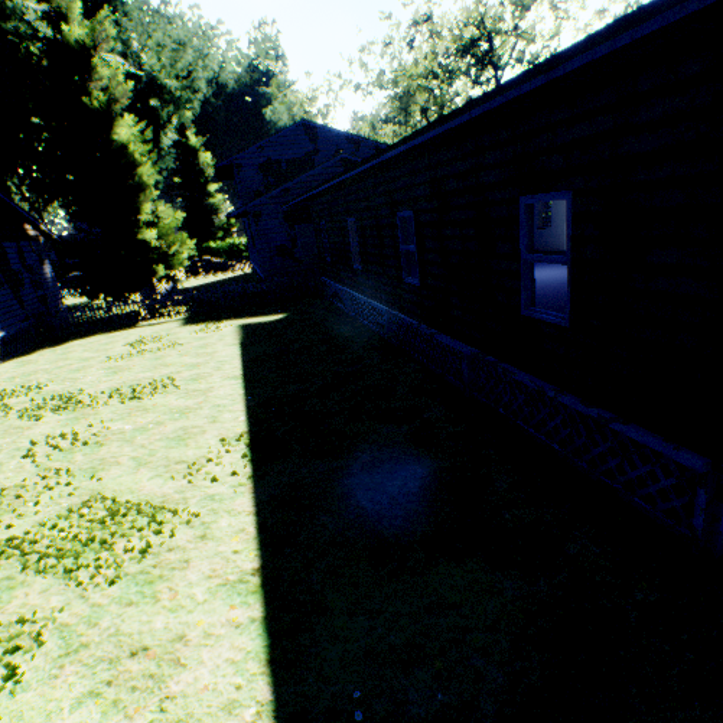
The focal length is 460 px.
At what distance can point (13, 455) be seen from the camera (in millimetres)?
9423

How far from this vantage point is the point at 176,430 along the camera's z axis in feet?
31.1

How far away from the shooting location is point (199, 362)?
1444cm

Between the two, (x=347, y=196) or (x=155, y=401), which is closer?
(x=155, y=401)

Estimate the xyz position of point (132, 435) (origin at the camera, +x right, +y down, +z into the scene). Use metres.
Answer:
(-4.69, 1.53, 9.58)

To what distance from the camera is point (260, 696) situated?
12.2 ft

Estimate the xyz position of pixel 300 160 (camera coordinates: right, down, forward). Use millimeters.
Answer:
(-4211, -14201, 33793)

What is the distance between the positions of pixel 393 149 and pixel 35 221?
23698 millimetres

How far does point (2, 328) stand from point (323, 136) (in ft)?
78.2

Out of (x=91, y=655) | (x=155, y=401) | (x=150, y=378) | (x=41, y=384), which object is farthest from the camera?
(x=41, y=384)

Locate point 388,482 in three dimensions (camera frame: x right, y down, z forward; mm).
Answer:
(408, 1740, 6513)

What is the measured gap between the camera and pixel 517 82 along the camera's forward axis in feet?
12.7

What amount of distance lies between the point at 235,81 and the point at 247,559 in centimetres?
8509

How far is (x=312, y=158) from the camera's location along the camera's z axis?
1336 inches

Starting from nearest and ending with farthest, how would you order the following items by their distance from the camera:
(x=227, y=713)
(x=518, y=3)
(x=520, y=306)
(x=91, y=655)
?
(x=227, y=713) < (x=91, y=655) < (x=520, y=306) < (x=518, y=3)

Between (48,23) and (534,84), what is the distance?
1126 inches

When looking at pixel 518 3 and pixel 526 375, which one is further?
pixel 518 3

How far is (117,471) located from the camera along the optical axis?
26.5 feet

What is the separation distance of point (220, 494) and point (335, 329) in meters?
9.99

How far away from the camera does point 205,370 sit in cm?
1356

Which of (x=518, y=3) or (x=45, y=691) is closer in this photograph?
(x=45, y=691)

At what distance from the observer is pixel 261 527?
593 centimetres

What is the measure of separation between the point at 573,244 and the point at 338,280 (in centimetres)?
1422
